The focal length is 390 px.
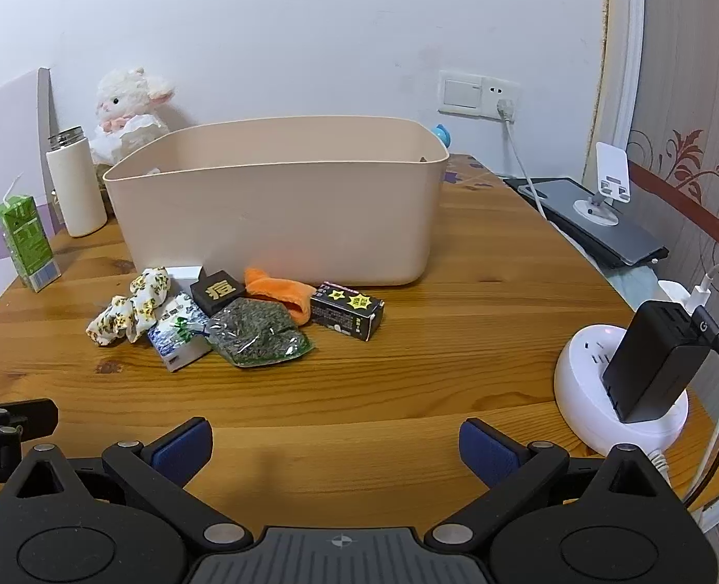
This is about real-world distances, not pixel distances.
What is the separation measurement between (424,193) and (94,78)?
2.402 ft

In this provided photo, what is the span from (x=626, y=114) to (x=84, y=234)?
1102 mm

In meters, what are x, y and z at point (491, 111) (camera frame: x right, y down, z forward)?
(0.280, -0.387, 0.723)

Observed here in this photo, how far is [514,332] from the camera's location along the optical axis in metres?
0.306

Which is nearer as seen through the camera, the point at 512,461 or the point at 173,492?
the point at 173,492

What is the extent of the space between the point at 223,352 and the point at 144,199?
14.4 cm

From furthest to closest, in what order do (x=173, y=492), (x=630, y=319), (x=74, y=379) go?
(x=630, y=319) > (x=74, y=379) > (x=173, y=492)

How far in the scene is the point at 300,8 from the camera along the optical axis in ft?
1.856

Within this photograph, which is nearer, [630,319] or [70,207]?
[630,319]

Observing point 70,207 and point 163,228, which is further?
point 70,207

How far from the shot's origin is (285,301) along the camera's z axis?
30.5cm

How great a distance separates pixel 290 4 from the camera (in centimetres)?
55.9

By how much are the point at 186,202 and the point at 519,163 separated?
2.494 feet

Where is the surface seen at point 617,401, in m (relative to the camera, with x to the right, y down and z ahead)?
(0.162, 0.063, 0.194)

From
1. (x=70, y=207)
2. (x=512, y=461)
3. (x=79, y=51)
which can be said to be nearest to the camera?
(x=512, y=461)

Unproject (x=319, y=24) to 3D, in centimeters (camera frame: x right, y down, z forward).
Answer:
(-6.8, -50.2, 59.1)

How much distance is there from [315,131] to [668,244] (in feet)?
2.435

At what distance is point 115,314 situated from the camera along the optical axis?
0.257 metres

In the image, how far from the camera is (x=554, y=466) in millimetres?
76

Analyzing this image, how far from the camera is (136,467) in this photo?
0.230 ft

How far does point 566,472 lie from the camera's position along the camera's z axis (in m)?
0.078

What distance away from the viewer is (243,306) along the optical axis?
0.272 meters

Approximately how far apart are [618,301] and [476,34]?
1.938 ft
